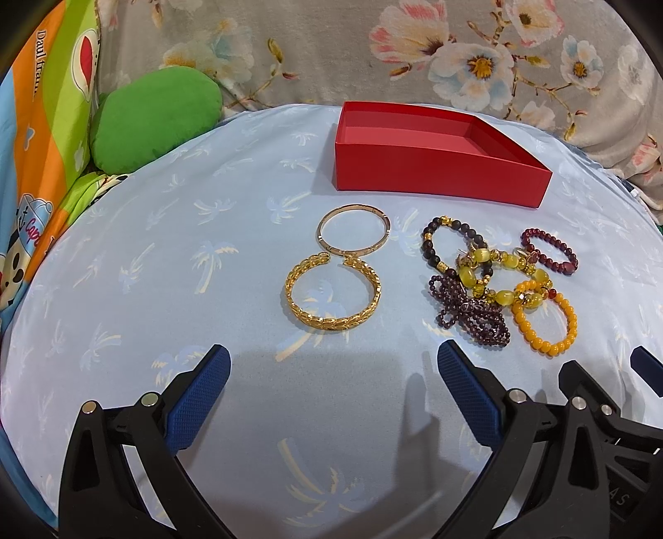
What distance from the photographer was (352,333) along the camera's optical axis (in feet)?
0.460

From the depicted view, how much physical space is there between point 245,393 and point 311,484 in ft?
0.190

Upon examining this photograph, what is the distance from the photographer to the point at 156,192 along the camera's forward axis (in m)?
0.276

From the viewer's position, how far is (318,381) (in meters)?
0.122

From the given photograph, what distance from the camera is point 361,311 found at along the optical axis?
0.150m

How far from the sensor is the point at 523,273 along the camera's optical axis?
16.0 cm

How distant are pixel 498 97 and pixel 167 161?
2.451 ft

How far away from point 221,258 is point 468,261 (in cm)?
17.9

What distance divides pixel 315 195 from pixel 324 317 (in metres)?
0.130

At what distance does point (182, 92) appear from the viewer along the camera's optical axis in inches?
15.42

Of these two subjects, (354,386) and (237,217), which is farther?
(237,217)

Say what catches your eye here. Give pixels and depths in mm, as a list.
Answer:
- palm-print bedsheet [166,257]: 189 mm

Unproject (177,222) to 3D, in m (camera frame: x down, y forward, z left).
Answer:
(-0.048, 0.223, 0.157)

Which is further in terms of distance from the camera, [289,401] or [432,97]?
[432,97]

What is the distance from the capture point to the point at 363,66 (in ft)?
1.437

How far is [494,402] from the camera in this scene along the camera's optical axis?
0.201 ft

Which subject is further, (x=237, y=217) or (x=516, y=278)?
(x=237, y=217)

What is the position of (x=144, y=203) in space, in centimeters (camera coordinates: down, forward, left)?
(-8.7, 26.2, 24.8)
